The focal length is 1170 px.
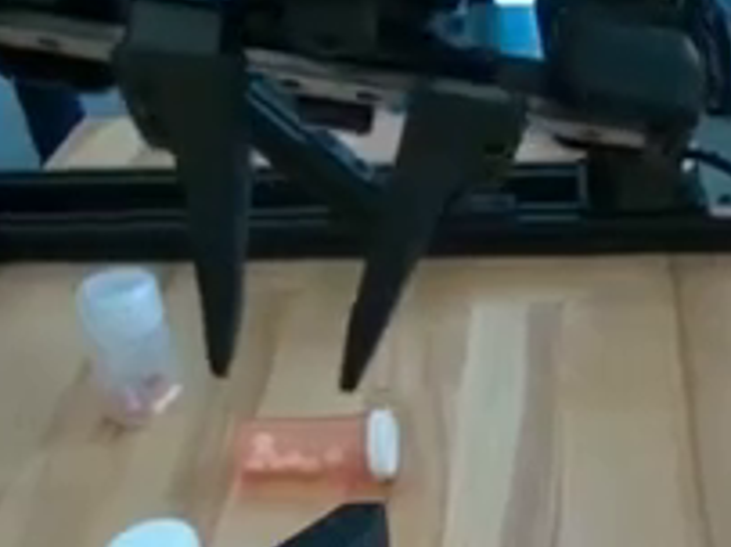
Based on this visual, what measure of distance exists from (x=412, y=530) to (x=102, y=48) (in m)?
0.212

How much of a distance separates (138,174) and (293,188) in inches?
3.74

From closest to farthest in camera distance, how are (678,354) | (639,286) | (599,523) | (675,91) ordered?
(675,91), (599,523), (678,354), (639,286)

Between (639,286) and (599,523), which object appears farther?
(639,286)

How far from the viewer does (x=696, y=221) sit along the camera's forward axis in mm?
591

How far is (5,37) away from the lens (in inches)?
12.24

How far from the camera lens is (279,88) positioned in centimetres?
31.8

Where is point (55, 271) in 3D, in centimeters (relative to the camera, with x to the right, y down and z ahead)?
(-15.5, 0.0, 64.4)

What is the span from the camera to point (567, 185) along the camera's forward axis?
24.79 inches

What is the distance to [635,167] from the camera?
588 millimetres

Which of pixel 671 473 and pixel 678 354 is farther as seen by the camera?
pixel 678 354

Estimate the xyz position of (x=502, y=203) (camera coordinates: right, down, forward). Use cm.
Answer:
(7.2, -3.6, 60.7)

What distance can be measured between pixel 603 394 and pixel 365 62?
0.795ft

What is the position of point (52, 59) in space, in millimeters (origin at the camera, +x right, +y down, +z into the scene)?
(-78, -54, 323)

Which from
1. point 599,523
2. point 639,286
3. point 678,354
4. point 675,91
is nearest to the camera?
point 675,91

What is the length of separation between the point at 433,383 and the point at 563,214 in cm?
14.0

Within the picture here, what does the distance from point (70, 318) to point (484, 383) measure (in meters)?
0.213

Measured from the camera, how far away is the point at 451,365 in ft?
1.741

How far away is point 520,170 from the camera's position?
642mm

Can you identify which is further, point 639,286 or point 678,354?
point 639,286

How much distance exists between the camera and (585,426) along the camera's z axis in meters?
0.479

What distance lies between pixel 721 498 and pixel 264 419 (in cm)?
19.6

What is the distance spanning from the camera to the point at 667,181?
590 mm
